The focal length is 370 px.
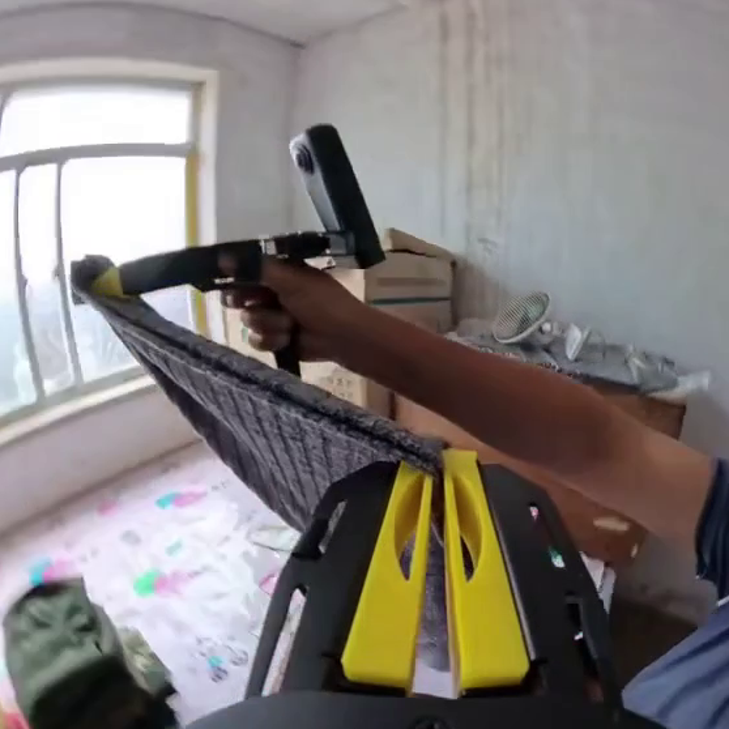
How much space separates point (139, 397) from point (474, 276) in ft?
6.139

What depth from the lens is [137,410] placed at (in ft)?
6.152

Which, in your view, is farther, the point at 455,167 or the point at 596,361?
the point at 455,167

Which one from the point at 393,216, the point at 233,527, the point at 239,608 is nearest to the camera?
the point at 239,608

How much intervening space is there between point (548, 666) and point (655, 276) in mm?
1753

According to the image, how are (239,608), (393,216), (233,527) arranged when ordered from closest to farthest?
(239,608)
(233,527)
(393,216)

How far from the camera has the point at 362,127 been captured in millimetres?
2001

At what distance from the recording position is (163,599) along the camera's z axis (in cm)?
105.9

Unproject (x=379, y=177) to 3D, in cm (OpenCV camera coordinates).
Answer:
(5.2, -106.1, 199.6)

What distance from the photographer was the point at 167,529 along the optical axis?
1423 mm

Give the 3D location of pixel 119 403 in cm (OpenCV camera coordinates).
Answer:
(-133.0, 13.4, 178.8)

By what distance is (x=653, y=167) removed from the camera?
1.176 meters

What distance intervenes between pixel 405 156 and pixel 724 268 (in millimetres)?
1629

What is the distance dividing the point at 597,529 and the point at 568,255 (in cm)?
118.0

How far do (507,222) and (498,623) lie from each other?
6.057 ft

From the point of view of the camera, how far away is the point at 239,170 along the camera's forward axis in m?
2.111

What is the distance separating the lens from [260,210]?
89.84 inches

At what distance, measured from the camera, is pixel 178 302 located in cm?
225.3

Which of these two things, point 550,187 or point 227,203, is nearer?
point 550,187

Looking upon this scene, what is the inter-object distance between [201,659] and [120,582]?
0.540 metres

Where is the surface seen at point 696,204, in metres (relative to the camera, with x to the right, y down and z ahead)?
(1.316, -0.784, 1.091)

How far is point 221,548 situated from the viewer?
132.0 cm
